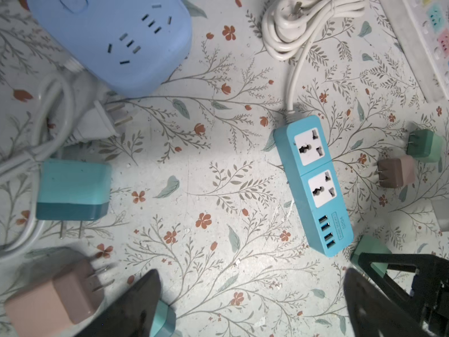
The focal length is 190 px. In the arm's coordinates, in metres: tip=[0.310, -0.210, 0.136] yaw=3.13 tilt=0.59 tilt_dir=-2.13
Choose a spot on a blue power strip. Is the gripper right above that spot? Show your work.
Blue power strip: at (314, 183)
Where the gripper would land: (211, 223)
Error right in the image ≈ 0.114 m
Error up in the image ≈ 0.042 m
Image right, in the arm's axes = (cos(yaw), sin(yaw)) = (cos(3.13), sin(3.13)) = (-1.000, 0.012)
Image up, in the arm's axes = (-sin(yaw), cos(yaw)) = (-0.012, -1.000)
Move = error right × image right + error up × image up = 0.114 × (-1.000, 0.012) + 0.042 × (-0.012, -1.000) = (-0.115, -0.041) m
Target = tip + move = (0.310, -0.210) + (-0.115, -0.041) = (0.195, -0.251) m
Distance to move = √((-0.115)² + (-0.041)²) = 0.122 m
Lined up (within 0.02 m)? 0.122 ≥ 0.02, so no
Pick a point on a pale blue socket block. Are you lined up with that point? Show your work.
Pale blue socket block: at (117, 38)
Where the gripper would land: (211, 223)
Error right in the image ≈ -0.083 m
Error up in the image ≈ 0.155 m
Image right, in the arm's axes = (cos(yaw), sin(yaw)) = (cos(3.13), sin(3.13)) = (-1.000, 0.012)
Image up, in the arm's axes = (-sin(yaw), cos(yaw)) = (-0.012, -1.000)
Move = error right × image right + error up × image up = -0.083 × (-1.000, 0.012) + 0.155 × (-0.012, -1.000) = (0.081, -0.156) m
Target = tip + move = (0.310, -0.210) + (0.081, -0.156) = (0.391, -0.366) m
Distance to move = √(0.081² + (-0.156)²) = 0.176 m
Lined up (within 0.02 m)? 0.176 ≥ 0.02, so no
